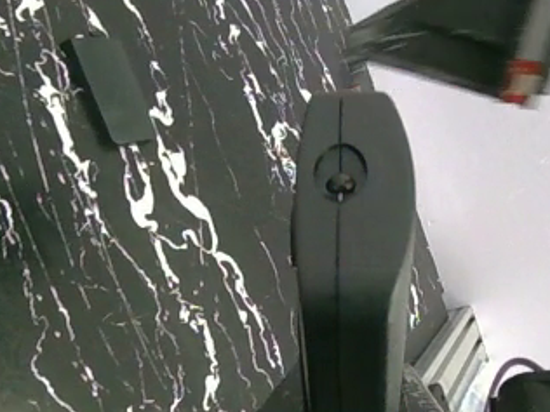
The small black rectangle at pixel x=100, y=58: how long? 5.7 cm.
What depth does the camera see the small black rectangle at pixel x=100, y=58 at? 35.0 cm.
